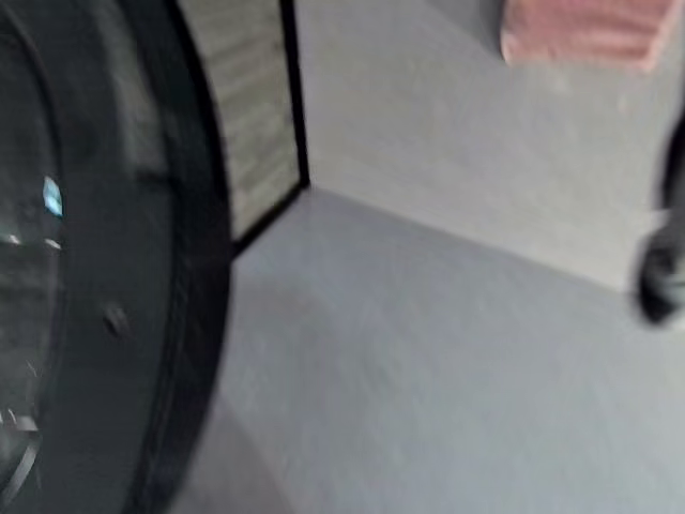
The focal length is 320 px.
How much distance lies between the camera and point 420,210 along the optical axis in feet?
3.525

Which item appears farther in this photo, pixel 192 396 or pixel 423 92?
pixel 423 92

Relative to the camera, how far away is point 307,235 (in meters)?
1.138

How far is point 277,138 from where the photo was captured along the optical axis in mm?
1131

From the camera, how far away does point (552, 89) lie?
0.738m

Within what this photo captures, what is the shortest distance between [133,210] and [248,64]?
1.206 metres

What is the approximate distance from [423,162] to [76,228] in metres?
1.018

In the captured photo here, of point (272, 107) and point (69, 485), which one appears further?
point (272, 107)

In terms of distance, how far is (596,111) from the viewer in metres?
0.713

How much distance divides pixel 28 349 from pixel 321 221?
109.9cm

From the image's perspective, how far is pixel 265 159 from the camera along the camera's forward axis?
116.6 cm

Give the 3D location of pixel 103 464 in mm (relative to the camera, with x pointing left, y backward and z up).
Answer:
(49, -63, -39)

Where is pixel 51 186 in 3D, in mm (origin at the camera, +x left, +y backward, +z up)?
(72, -77, 19)

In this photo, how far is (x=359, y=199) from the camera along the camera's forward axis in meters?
1.132

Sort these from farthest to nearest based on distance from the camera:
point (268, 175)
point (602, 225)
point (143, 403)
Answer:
point (268, 175)
point (602, 225)
point (143, 403)

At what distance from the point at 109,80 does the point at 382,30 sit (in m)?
1.021

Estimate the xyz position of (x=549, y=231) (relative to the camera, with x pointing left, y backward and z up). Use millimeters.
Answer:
(-554, -905, 98)

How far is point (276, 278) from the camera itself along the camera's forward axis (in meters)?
0.999

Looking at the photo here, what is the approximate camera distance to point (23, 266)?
0.260 ft

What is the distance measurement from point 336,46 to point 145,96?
1079 mm

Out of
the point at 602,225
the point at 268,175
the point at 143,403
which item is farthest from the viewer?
the point at 268,175

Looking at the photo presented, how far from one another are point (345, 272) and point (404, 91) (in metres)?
0.552

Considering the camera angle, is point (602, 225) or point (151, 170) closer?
point (151, 170)
